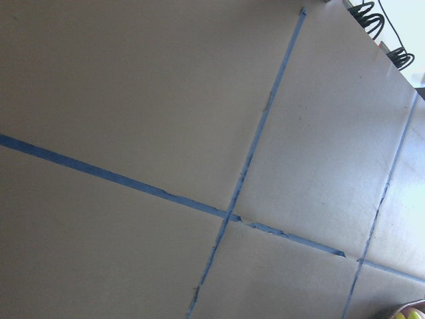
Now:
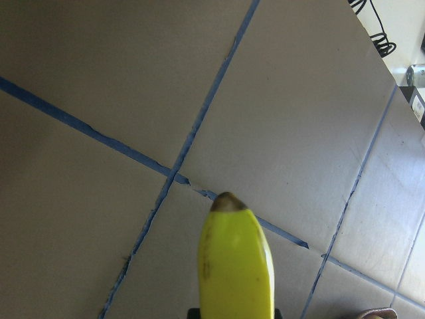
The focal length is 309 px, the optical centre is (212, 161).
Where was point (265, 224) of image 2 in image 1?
[306, 242]
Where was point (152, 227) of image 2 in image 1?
[215, 261]
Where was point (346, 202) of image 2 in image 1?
[377, 209]
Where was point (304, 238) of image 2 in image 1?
[340, 248]
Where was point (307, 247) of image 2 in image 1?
[344, 255]
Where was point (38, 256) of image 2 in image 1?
[134, 297]
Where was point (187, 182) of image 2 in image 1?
[239, 219]
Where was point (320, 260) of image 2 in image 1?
[356, 264]
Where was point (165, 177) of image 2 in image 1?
[222, 219]
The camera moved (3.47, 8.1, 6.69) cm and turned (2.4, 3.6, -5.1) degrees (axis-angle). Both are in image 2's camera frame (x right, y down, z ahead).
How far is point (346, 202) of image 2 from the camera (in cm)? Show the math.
Same point in image 1: (377, 209)
Lens distortion: small
With the camera's turn undone = (377, 209) rotated by (-2.4, -3.6, 5.1) degrees = (349, 234)
Parallax in y = 234 - 202 = 32 px
Pixels from centre = 234 - 161 = 73 px
Depth = (focal length * move down - pixels from centre * move ahead) / parallax = (309 * 8.1 - 73 * 6.69) / 32 = (2502.9 - 488.37) / 32 = 2014.53 / 32 = 63.0 cm
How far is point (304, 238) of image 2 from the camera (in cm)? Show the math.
Same point in image 1: (340, 248)
Lens distortion: small
With the camera's turn undone = (340, 248) rotated by (-2.4, -3.6, 5.1) degrees = (311, 270)
Parallax in y = 270 - 238 = 32 px
Pixels from centre = 270 - 161 = 109 px
Depth = (focal length * move down - pixels from centre * move ahead) / parallax = (309 * 8.1 - 109 * 6.69) / 32 = (2502.9 - 729.21) / 32 = 1773.69 / 32 = 55.4 cm
